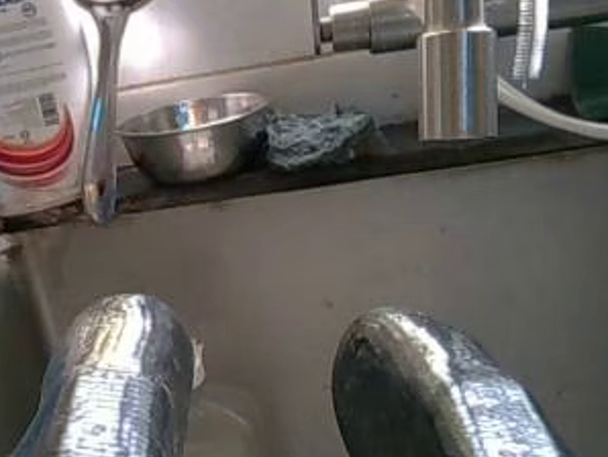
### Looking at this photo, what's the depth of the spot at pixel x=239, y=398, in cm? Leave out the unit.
44.4

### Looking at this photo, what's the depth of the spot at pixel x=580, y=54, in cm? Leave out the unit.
46.5

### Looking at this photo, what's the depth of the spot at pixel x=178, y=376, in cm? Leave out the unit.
8.3

